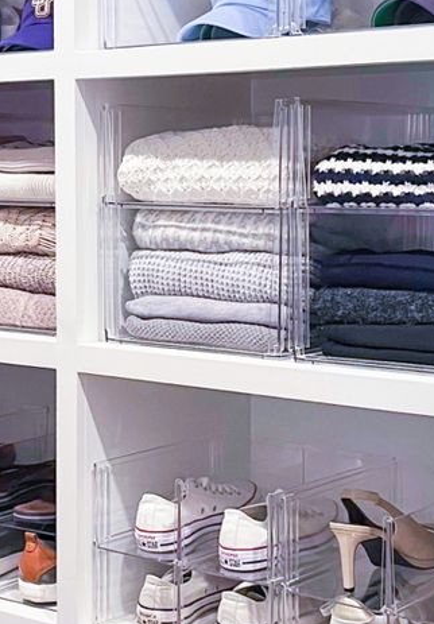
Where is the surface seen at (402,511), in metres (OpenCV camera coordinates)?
(0.24, 0.26, 2.03)

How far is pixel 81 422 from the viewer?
201 centimetres

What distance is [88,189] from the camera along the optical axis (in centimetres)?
200

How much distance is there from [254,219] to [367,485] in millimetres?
393

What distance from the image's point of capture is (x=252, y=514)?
2.02m

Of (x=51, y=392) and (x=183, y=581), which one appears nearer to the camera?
(x=183, y=581)

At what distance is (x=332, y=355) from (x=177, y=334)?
0.72ft

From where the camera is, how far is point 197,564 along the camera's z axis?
1985 mm

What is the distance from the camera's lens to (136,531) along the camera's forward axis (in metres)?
2.02

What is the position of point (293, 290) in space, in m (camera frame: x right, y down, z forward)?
(0.09, -0.03, 1.87)

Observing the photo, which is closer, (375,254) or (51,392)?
(375,254)

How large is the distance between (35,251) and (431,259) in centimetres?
61

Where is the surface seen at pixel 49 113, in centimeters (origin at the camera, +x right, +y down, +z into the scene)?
(-26, -30, 239)

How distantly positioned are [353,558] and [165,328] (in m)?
0.38

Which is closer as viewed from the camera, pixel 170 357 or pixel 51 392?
pixel 170 357

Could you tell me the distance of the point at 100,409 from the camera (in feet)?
6.68

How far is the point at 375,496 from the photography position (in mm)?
1908

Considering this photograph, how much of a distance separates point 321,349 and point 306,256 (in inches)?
4.5

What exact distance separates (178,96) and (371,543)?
0.68 metres

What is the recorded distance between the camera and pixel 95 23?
78.5 inches

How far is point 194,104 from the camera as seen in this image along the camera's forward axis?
7.12 feet
